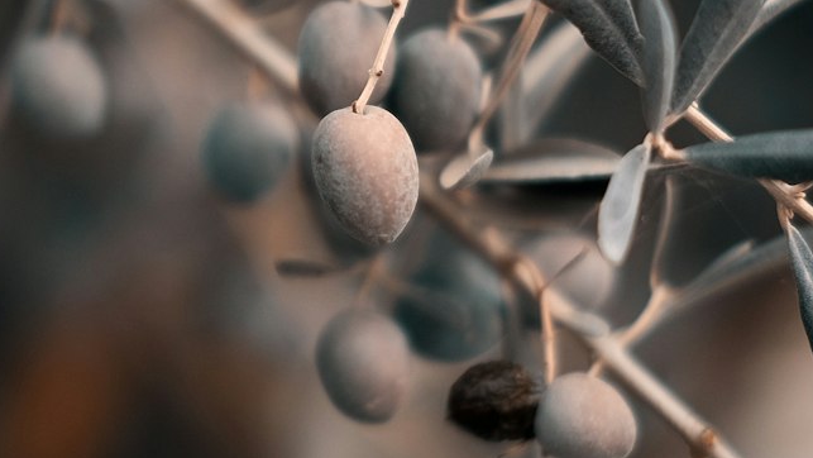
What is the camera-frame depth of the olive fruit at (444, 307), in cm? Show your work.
Opposite edges: (483, 262), (423, 359)
Physical size across the line of sight ≈ 1.9 cm
Size in the image = √((483 - 423)² + (359 - 262)²) = 114 px
Focal length ≈ 4680 px
Depth = focal length × physical size / size in the image = 4680 × 1.9 / 114 = 78.0 cm
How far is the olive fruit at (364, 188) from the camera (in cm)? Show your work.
Opposite edges: (369, 106), (369, 251)
Physical size across the line of sight ≈ 2.1 cm
Size in the image = 251 - 106 = 145 px
Depth = focal length × physical size / size in the image = 4680 × 2.1 / 145 = 67.8 cm
